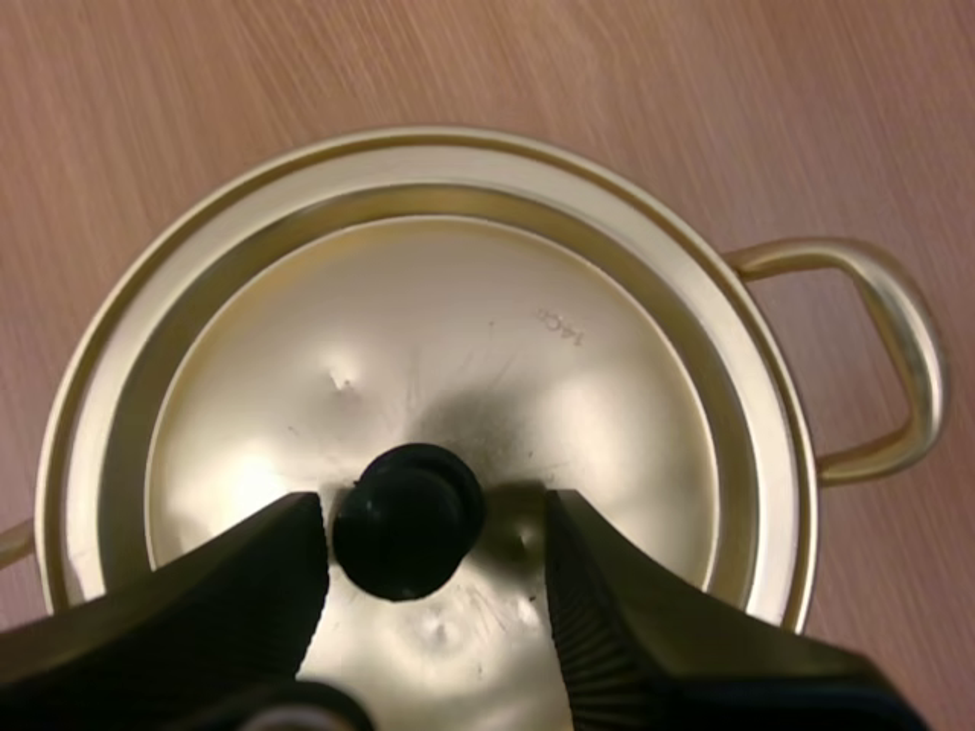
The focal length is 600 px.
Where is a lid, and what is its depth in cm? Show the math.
Pixel: (462, 290)
Opposite edges: (49, 430), (802, 430)
Size in pixels = 802 − 49 = 753 px
Actual size ≈ 17.0 cm
Depth = focal length × actual size ÷ size in pixels = 600 × 17.0 ÷ 753 = 13.5 cm
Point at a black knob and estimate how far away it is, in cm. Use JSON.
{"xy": [412, 517], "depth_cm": 10.3}
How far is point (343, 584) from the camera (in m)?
0.132
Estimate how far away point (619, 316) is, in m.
0.138
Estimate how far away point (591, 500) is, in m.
0.134
